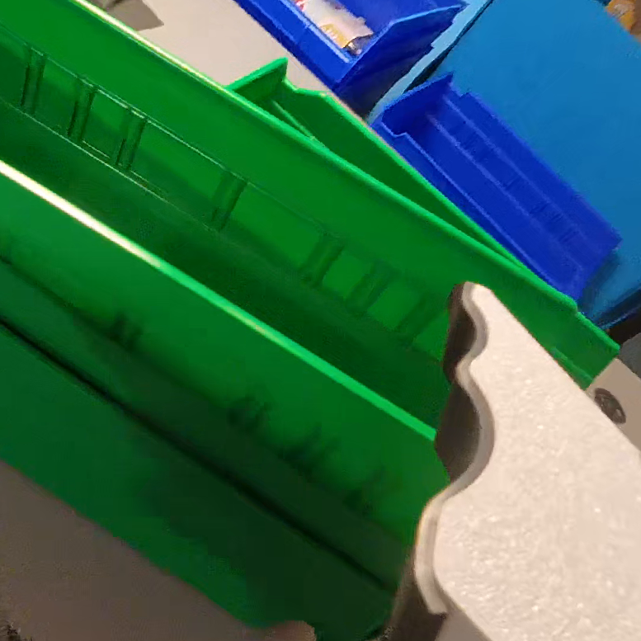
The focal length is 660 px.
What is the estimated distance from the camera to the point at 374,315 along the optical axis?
0.287 meters

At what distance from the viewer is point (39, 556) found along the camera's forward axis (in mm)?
266

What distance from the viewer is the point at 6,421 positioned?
0.250m

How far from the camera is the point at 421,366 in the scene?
0.975ft

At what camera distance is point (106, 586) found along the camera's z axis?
0.276 metres

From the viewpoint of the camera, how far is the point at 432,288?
275 mm
